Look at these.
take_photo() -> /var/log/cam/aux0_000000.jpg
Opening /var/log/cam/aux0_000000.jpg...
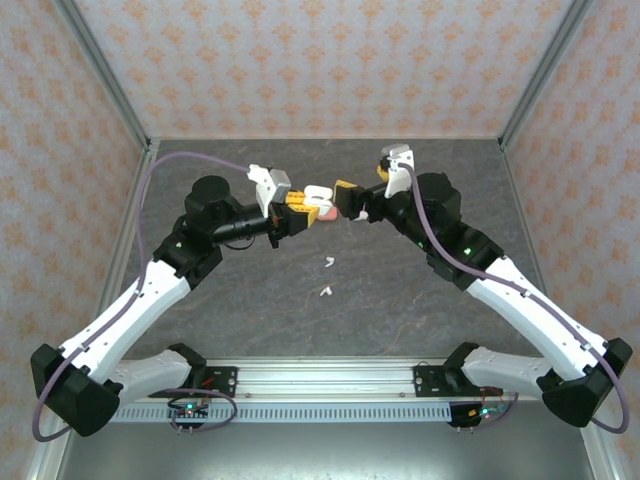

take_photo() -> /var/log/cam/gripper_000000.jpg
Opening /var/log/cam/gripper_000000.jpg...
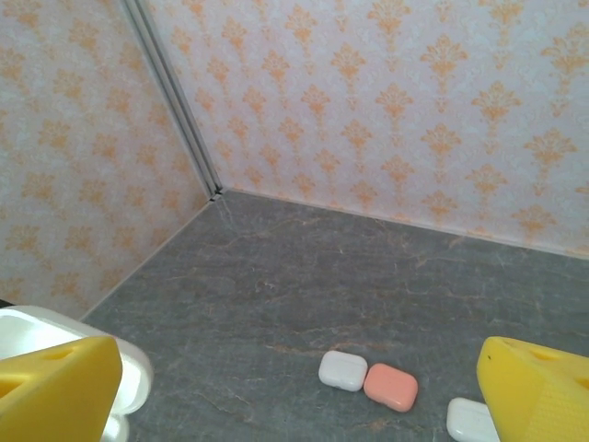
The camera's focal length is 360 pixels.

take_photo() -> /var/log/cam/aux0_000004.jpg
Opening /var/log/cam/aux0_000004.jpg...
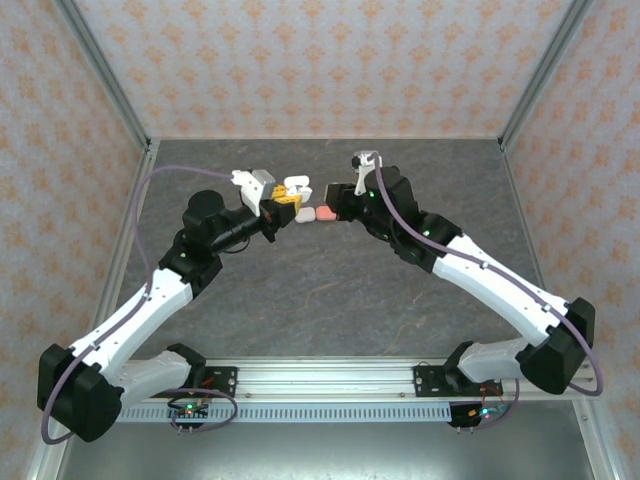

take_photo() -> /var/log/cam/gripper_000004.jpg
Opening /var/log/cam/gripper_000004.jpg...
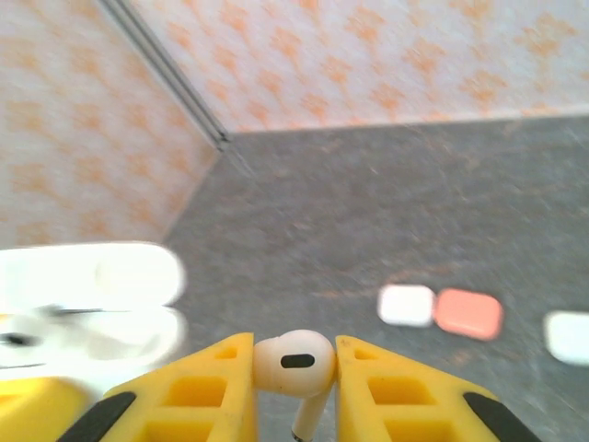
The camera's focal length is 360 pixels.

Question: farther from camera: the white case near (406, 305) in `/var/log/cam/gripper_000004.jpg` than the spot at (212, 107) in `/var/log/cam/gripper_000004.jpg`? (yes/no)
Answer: No.

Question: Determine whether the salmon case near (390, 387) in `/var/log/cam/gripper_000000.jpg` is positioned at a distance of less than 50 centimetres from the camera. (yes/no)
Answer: Yes.

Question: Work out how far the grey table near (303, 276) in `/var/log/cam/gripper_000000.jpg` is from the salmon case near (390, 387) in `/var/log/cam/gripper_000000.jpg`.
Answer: ~24.2 centimetres.

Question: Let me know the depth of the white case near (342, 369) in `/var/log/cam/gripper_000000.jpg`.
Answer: ~45.3 centimetres.

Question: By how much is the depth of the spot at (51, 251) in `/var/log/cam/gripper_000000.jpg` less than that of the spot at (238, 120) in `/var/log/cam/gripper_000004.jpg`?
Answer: 13.7 centimetres.

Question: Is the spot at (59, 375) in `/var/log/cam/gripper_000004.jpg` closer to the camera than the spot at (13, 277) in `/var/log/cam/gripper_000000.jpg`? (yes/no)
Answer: Yes.

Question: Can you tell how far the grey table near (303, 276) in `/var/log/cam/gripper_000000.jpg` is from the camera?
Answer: ~61.8 centimetres.

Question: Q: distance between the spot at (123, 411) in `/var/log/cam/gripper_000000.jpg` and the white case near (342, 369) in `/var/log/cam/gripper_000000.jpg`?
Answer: ~37.1 centimetres.

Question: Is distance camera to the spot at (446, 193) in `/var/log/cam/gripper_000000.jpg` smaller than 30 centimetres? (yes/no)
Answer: No.

